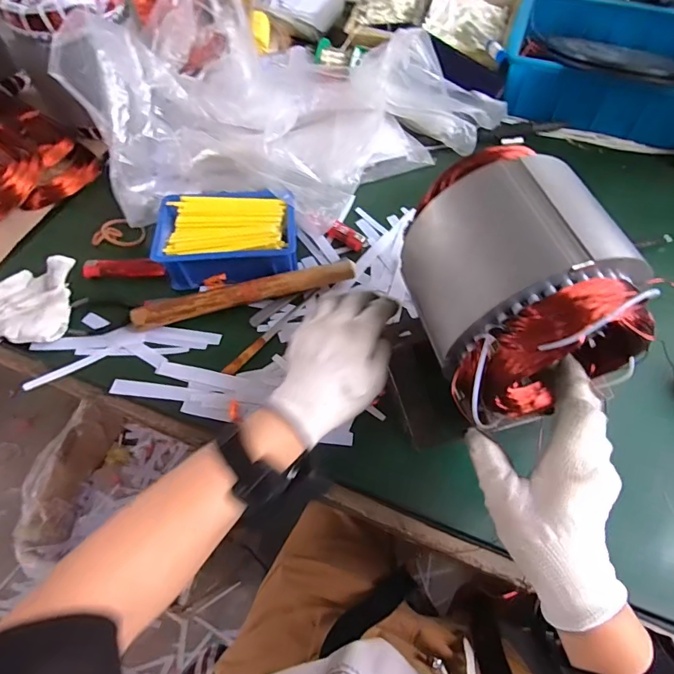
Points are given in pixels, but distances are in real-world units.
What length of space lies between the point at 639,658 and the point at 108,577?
1.004 feet

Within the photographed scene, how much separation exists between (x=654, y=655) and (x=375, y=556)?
0.40 meters

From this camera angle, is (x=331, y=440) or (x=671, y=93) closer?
(x=331, y=440)

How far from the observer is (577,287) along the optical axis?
253mm

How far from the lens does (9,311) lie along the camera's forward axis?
47.4 cm

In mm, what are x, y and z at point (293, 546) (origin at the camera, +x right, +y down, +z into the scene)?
(-57, 285, 582)

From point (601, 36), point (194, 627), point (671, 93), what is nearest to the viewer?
point (671, 93)

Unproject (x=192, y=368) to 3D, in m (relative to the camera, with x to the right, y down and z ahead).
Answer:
(-0.146, 0.033, 0.453)

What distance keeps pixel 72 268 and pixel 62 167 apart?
0.695 feet

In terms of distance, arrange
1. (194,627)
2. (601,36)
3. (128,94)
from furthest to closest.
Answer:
1. (194,627)
2. (601,36)
3. (128,94)

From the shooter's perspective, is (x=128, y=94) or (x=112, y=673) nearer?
(x=112, y=673)

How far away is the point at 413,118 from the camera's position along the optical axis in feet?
2.00

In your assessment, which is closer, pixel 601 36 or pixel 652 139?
pixel 652 139

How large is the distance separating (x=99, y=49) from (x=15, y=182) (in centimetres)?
20.9

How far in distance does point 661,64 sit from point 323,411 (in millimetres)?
686

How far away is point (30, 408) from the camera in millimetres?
1361

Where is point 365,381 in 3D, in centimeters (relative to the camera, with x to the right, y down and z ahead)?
(2.3, 3.4, 32.3)

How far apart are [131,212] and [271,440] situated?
386mm

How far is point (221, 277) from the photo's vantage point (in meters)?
0.50

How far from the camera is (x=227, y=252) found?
471 millimetres

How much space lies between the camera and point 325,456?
1.309ft

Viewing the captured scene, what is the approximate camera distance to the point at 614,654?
21.9cm

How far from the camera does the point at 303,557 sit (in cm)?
55.6
